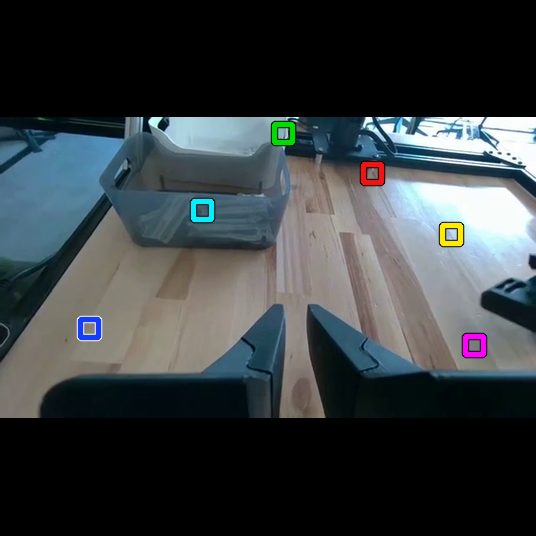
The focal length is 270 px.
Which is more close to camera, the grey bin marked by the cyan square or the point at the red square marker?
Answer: The grey bin marked by the cyan square.
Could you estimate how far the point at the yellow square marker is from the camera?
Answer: About 15.8 inches.
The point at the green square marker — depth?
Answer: About 16.2 inches.
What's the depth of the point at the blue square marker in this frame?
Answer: About 9.7 inches.
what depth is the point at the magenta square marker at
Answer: About 10.8 inches.
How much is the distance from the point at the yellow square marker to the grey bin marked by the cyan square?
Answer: About 14.2 inches.
